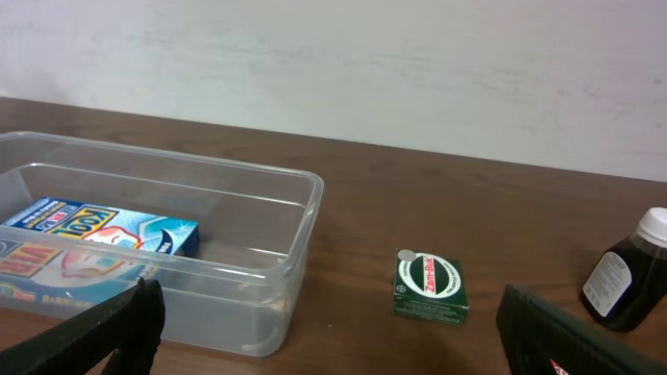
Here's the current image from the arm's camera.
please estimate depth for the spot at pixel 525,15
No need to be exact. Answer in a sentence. The distance from the camera to the spot at pixel 525,15 is 19 in.
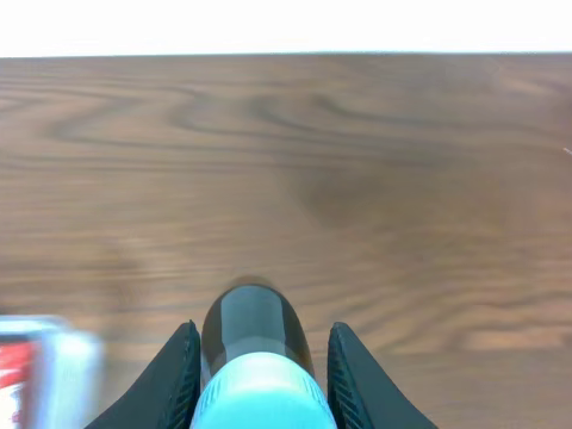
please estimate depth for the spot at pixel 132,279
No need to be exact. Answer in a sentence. The distance from the camera to the spot at pixel 132,279 is 15 in.
